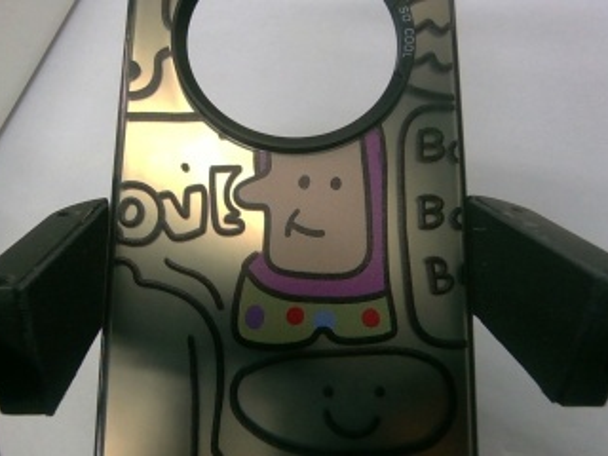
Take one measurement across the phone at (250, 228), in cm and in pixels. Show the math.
Actual size ≈ 6.9 cm
Edges: (114, 228), (460, 228)
Size in the image = 460 - 114 = 346 px
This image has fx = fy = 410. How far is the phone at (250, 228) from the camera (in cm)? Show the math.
Depth = focal length × actual size / size in the image = 410 × 6.9 / 346 = 8.2 cm
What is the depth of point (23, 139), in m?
0.294
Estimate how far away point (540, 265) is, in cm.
6.6
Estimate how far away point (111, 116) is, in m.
0.264
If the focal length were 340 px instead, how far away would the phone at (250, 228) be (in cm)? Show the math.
Depth = focal length × actual size / size in the image = 340 × 6.9 / 346 = 6.8 cm
